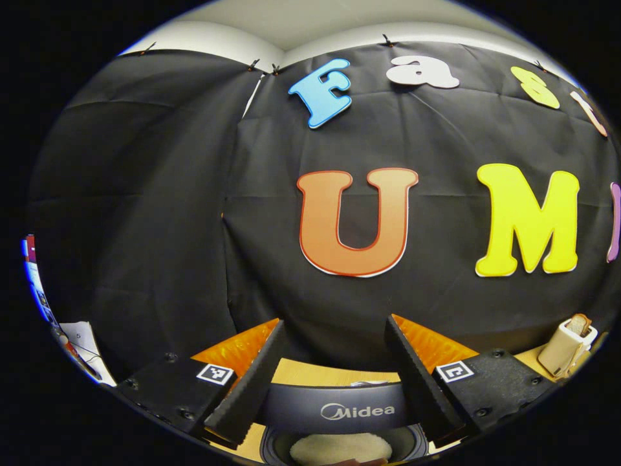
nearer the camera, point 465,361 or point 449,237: point 465,361
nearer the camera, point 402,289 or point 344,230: point 402,289
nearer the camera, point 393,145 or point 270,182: point 393,145
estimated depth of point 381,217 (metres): 0.424
